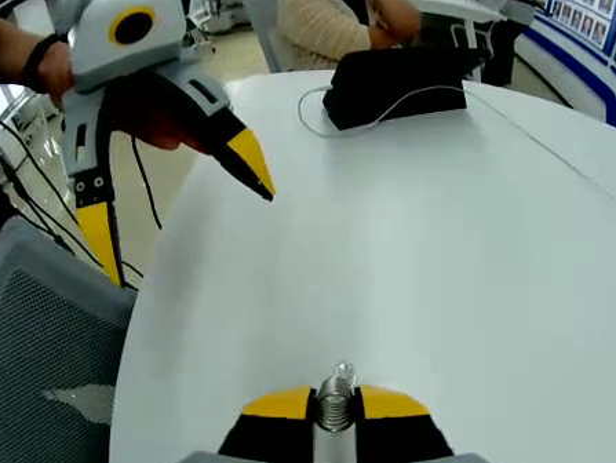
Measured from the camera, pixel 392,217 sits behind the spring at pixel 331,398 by 7.2 inches.
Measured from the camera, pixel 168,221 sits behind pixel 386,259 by 2.4 inches.
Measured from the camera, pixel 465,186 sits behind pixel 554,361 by 5.0 inches.
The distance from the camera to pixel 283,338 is 8.8 inches.
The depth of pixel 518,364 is 7.0 inches.
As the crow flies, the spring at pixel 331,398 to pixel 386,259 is 6.8 inches.
